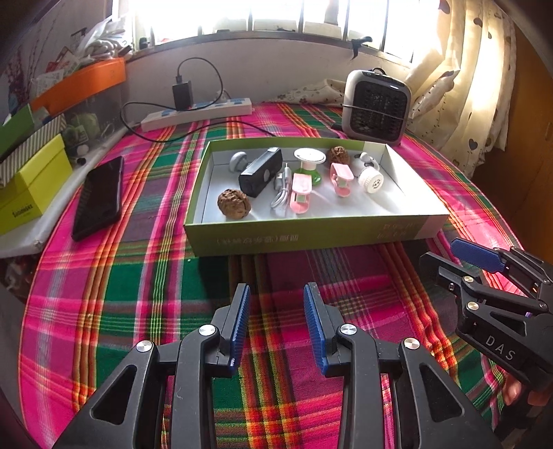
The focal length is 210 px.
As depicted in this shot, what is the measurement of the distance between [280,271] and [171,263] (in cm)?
8.8

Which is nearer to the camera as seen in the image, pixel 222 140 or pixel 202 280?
pixel 202 280

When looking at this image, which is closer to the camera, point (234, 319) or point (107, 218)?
point (234, 319)

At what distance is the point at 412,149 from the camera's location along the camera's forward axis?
13.85 inches

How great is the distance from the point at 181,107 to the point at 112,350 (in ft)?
1.519

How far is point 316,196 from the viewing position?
217mm

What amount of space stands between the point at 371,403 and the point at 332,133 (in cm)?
38.4

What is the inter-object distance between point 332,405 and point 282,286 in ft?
0.297

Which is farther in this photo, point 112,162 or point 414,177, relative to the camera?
point 112,162

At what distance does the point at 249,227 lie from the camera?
0.141 metres

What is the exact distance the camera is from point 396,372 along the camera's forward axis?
0.060 m

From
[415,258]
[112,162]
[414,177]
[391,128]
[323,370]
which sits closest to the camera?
[323,370]

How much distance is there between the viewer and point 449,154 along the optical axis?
633mm

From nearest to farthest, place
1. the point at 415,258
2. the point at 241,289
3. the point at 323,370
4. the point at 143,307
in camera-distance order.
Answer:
the point at 323,370 < the point at 241,289 < the point at 143,307 < the point at 415,258

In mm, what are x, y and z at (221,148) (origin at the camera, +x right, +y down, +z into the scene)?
(-65, -104, 235)

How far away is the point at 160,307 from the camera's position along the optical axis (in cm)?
13.2

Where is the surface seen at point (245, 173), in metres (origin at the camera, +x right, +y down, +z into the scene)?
(-0.029, -0.058, 0.194)

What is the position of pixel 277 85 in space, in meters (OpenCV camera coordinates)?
(0.003, -0.421, 0.493)

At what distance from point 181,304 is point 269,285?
0.065 meters

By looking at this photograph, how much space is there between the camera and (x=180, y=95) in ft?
1.158

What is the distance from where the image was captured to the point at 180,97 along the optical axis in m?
0.356

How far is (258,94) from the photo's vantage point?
50.3 centimetres

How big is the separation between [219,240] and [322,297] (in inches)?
3.30
